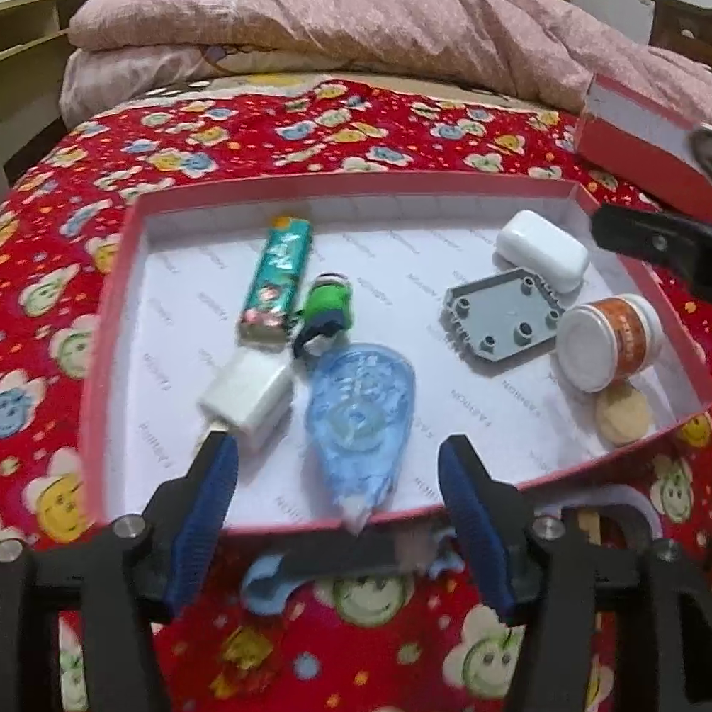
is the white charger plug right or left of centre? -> left
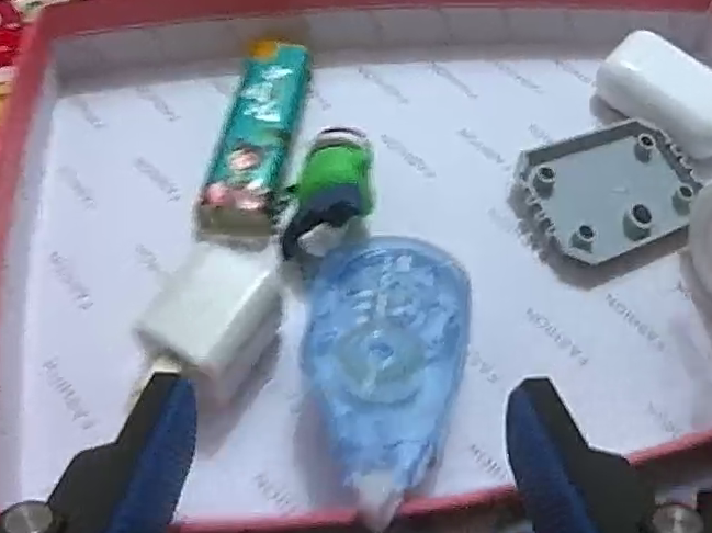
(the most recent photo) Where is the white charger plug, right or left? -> left
